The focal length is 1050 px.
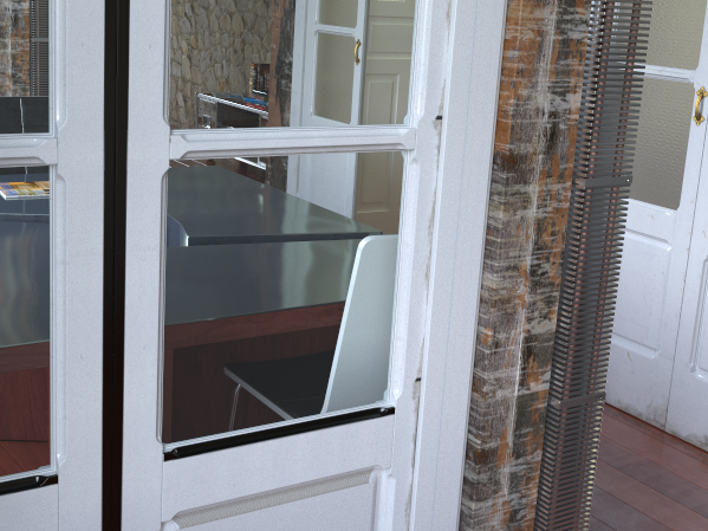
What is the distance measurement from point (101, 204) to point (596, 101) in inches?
33.2

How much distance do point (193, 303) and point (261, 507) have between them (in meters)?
0.36

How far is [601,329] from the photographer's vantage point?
6.11ft

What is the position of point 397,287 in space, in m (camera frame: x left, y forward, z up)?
(-0.07, 1.66, -0.04)

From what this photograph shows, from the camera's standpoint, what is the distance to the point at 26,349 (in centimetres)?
135

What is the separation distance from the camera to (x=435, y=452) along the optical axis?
1.75 metres

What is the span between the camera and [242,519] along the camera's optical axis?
1.60 m

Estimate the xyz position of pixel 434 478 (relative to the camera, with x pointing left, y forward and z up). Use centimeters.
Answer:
(-13, 177, -36)

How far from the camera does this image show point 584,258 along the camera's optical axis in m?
1.79

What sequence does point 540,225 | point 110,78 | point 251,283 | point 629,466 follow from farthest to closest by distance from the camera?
point 629,466 > point 540,225 > point 251,283 > point 110,78

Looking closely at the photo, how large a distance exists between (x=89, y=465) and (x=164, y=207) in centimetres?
36

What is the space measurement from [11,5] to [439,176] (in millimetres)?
689

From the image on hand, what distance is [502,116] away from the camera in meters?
1.66

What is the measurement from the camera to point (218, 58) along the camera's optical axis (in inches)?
54.6

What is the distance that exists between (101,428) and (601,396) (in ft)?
3.03

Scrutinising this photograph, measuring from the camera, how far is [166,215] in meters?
1.41

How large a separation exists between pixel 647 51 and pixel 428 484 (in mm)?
2152

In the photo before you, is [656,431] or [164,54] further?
[656,431]

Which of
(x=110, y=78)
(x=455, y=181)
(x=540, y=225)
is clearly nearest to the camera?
(x=110, y=78)

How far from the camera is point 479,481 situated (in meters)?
1.81

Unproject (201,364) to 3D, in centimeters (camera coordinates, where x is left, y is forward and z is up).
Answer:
(22, 150, -14)

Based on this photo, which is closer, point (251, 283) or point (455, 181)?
point (251, 283)

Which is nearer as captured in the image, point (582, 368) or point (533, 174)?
point (533, 174)
